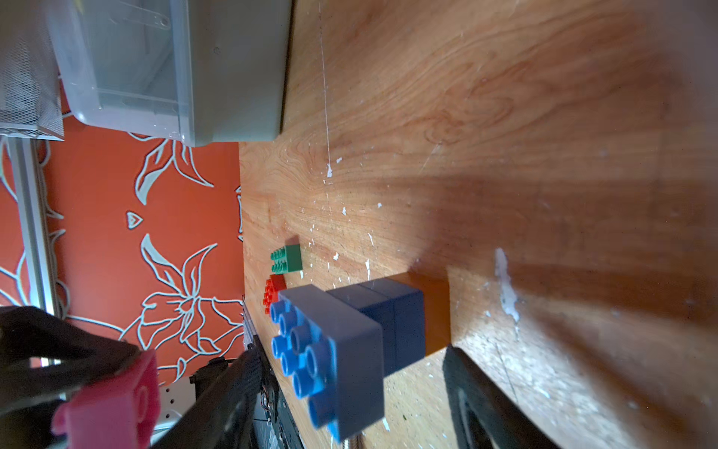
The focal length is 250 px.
Question: Give me the depth of the spot at pixel x=551, y=72. (Unit: centimeters) Return JSON.
Answer: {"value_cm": 9.1}

Question: Give me the depth of the spot at pixel x=351, y=125. (Unit: centimeters) Return JSON.
Answer: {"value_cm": 20.7}

Question: Give me the depth of the spot at pixel x=407, y=390. (Unit: centimeters) Return JSON.
Answer: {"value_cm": 16.4}

Question: Give me the depth of the spot at pixel x=208, y=42. (Unit: centimeters) Return JSON.
Answer: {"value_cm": 26.1}

